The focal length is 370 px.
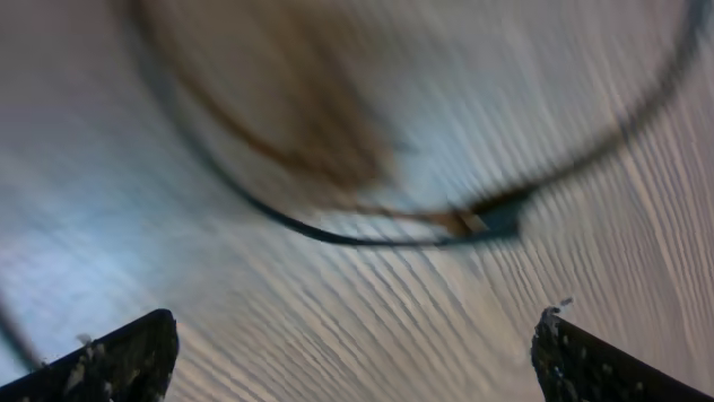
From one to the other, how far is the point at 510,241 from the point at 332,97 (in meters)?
0.106

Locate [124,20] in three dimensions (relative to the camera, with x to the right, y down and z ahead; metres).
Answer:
(-0.074, -0.057, 0.116)

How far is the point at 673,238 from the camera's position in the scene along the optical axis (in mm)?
190

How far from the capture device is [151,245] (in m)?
0.145

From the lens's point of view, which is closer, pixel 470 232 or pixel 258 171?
pixel 258 171

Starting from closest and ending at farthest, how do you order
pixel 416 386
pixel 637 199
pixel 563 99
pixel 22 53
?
pixel 22 53 → pixel 563 99 → pixel 637 199 → pixel 416 386

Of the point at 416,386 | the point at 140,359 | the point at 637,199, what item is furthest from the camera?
the point at 416,386

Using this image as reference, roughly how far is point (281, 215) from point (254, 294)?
0.040 metres

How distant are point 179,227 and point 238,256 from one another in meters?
0.026

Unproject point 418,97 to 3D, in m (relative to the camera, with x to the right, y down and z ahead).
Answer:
(0.023, -0.039, 0.140)

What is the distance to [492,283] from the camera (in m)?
0.181

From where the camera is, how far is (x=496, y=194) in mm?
162

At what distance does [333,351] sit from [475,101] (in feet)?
0.436

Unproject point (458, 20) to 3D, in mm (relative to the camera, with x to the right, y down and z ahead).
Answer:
(37, -65, 132)

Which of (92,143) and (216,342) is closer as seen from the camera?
(92,143)

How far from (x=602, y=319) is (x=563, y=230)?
0.233 feet

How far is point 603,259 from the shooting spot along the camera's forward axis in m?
0.187

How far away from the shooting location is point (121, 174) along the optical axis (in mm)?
133

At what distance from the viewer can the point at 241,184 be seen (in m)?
0.142

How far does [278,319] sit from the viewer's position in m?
0.168

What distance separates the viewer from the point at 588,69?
0.481 feet

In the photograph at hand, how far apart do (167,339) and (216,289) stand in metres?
0.067

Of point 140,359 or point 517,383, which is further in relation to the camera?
point 517,383
